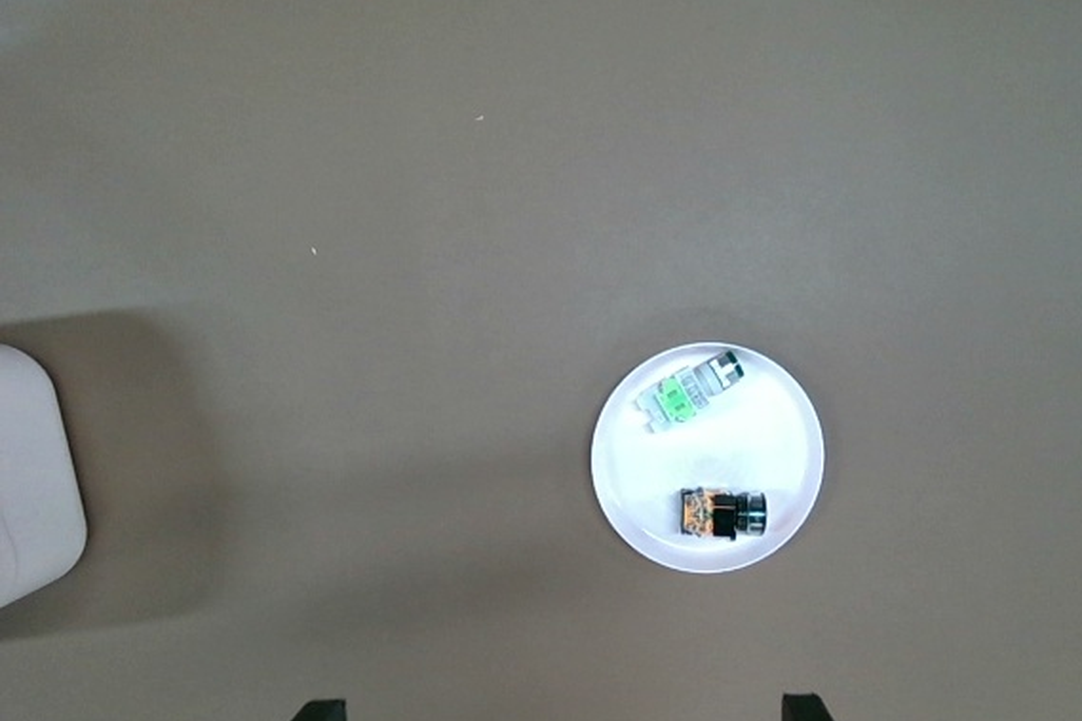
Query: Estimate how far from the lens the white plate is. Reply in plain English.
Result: The camera sees the white plate at a depth of 59.5 cm.
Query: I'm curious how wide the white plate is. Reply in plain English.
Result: The width across the white plate works out to 18.4 cm.
